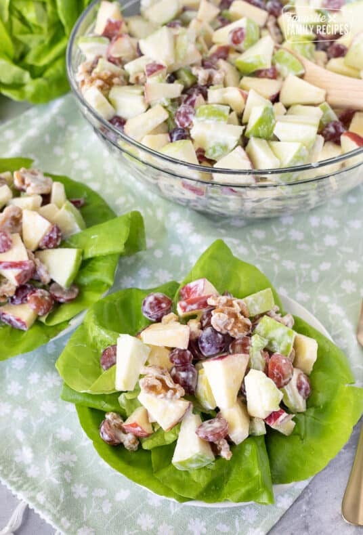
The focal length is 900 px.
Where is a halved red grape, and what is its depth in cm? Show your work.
Pixel: (280, 370)
Edge pixels: (276, 353), (283, 386)
Apparent size = sqrt((283 - 276)**2 + (386 - 353)**2) = 34 px
Actual size ~ 2.1 cm
Depth = focal length * actual size / apparent size = 900 * 2.1 / 34 = 55.6 cm
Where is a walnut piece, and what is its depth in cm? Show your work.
Pixel: (160, 383)
Edge pixels: (140, 372), (182, 396)
Apparent size = sqrt((182 - 140)**2 + (396 - 372)**2) = 48 px
Actual size ~ 2.9 cm
Depth = focal length * actual size / apparent size = 900 * 2.9 / 48 = 54.4 cm
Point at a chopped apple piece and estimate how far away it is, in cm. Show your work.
Pixel: (191, 445)
Edge pixels: (189, 411), (192, 469)
Apparent size = sqrt((192 - 189)**2 + (469 - 411)**2) = 58 px
Actual size ~ 3.5 cm
Depth = focal length * actual size / apparent size = 900 * 3.5 / 58 = 54.3 cm
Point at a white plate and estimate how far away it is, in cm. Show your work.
Pixel: (317, 326)
Edge pixels: (217, 506), (307, 311)
Apparent size = sqrt((307 - 217)**2 + (506 - 311)**2) = 215 px
Actual size ~ 14.7 cm
Depth = focal length * actual size / apparent size = 900 * 14.7 / 215 = 61.5 cm
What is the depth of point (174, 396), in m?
0.54
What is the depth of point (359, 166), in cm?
62.9
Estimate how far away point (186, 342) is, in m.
0.57
